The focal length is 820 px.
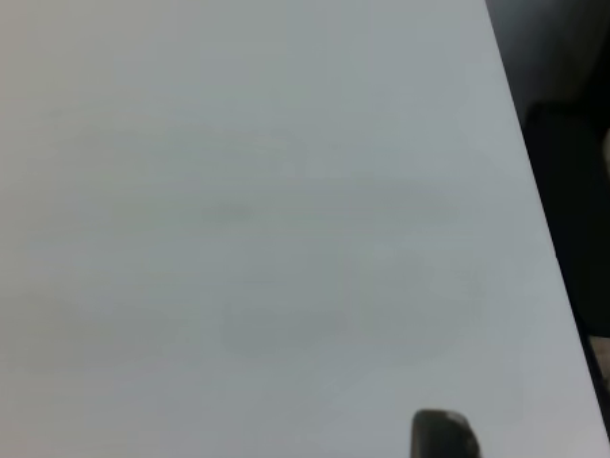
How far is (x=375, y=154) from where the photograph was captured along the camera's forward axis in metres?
0.567

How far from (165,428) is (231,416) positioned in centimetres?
3.8

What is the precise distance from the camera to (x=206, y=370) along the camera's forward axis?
478mm

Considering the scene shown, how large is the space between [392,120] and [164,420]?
0.262 meters

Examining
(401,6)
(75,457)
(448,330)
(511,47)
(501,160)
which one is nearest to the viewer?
(75,457)

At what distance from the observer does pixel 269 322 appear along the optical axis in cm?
49.7

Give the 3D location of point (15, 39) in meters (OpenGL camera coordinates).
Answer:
(-0.209, 0.137, -0.595)

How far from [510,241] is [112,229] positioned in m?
0.256

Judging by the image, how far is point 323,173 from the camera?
556 millimetres

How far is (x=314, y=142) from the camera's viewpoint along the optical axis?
56.8cm

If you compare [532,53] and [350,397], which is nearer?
[350,397]

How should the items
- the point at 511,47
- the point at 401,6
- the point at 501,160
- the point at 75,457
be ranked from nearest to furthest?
1. the point at 75,457
2. the point at 501,160
3. the point at 401,6
4. the point at 511,47

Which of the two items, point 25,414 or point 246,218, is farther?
point 246,218

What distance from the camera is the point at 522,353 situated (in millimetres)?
500

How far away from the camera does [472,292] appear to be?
1.700ft

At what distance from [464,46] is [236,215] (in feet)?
0.741

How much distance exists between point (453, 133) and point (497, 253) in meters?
0.098

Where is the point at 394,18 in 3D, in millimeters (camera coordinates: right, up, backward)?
(68, 160, -633)

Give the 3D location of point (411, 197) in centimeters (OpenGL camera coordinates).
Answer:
(7.1, 2.1, -55.1)

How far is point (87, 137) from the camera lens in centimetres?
55.6

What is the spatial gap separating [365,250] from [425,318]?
0.058 m

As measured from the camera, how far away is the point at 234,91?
58.6 centimetres
